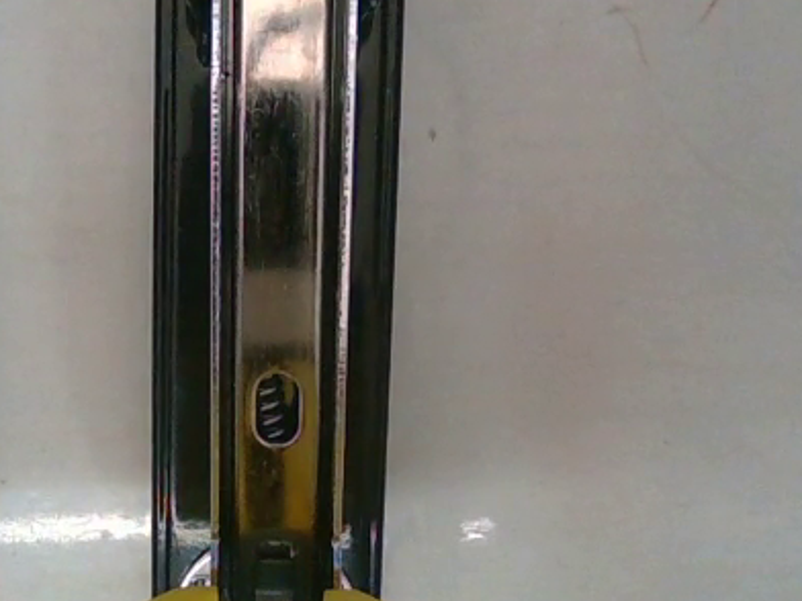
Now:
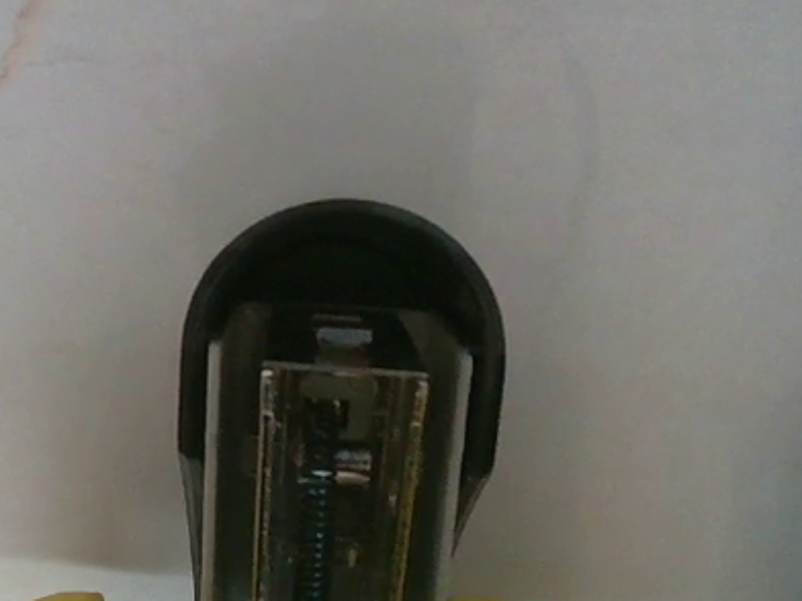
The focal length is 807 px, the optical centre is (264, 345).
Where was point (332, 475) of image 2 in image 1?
moved
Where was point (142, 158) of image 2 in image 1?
out of view
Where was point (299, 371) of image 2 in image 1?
out of view
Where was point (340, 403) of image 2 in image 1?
moved
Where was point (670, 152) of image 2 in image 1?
out of view
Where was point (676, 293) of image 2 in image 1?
out of view
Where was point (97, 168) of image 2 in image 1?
out of view
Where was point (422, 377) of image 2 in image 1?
moved
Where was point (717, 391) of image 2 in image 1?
out of view
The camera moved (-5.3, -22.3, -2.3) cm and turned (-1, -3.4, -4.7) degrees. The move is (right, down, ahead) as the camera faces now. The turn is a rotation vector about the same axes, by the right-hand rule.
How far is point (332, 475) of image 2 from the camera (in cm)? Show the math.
In image 1: it moved, so can't triangulate
Depth by eye ~ 6.9 cm
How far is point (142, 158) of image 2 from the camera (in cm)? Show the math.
In image 1: out of view, so can't triangulate
Depth by eye ~ 9.1 cm
